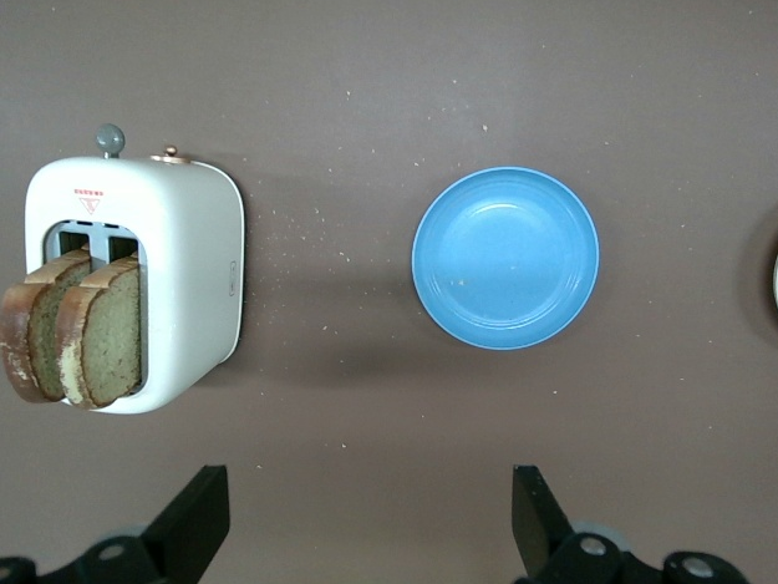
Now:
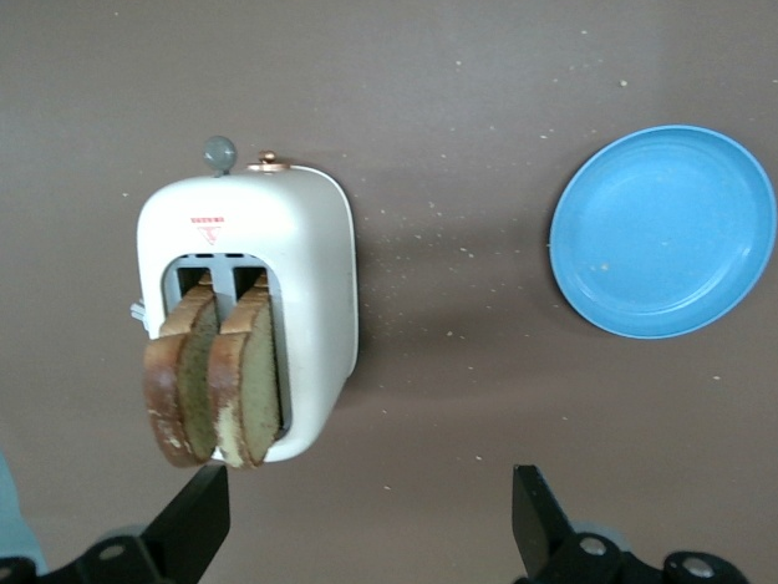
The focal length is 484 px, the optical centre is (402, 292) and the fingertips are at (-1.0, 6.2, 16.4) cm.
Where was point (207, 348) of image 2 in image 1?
[63, 296]
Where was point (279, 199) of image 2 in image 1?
[154, 183]
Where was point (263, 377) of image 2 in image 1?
[120, 332]
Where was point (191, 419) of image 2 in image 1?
[42, 357]
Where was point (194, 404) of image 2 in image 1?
[48, 345]
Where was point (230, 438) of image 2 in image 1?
[71, 375]
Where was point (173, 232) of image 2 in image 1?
[58, 199]
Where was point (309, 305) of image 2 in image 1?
[173, 277]
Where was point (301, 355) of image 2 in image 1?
[161, 319]
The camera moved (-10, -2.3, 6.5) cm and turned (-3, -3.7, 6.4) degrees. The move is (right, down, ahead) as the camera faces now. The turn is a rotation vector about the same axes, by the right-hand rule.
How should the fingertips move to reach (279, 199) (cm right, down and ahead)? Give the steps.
In image 1: (154, 183)
Lens distortion: small
Corrected for the turn = (154, 183) rotated by (3, 3.7, -6.4) degrees = (178, 186)
Parallax in x = 178 − 279 = -101 px
Pixels from centre = 178 − 402 = -224 px
Depth = (focal length × move right − pixels from centre × move ahead) / parallax = (484 × (-10) − (-224) × 6.5) / (-101) = (-4840 − (-1456)) / (-101) = -3384 / (-101) = 33.5 cm
Right of the camera = (x − centre x) × depth / focal length = (279 − 402) × 33.5 / 484 = -8.5 cm
Down from the camera = (y − centre y) × depth / focal length = (199 − 292) × 33.5 / 484 = -6.4 cm
From the fingertips = (right, down, depth) − fingertips = (-8.5, -6.4, 33.5) − (-1.0, 6.2, 16.4) = (-7.5, -12.6, 17.1) cm
Between the fingers? no
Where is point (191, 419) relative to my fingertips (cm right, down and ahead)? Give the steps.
In image 1: (42, 357)
Lens distortion: small
Corrected for the turn = (42, 357) rotated by (3, 3.7, -6.4) degrees = (98, 365)
Parallax in x = 98 − 191 = -93 px
Pixels from centre = 98 − 402 = -304 px
Depth = (focal length × move right − pixels from centre × move ahead) / parallax = (484 × (-10) − (-304) × 6.5) / (-93) = (-4840 − (-1976)) / (-93) = -2864 / (-93) = 30.8 cm
Right of the camera ≈ -13.6 cm
Down from the camera ≈ 8.1 cm
From the fingertips = (right, down, depth) − fingertips = (-13.6, 8.1, 30.8) − (-1.0, 6.2, 16.4) = (-12.6, 1.9, 14.4) cm
Between the fingers? no
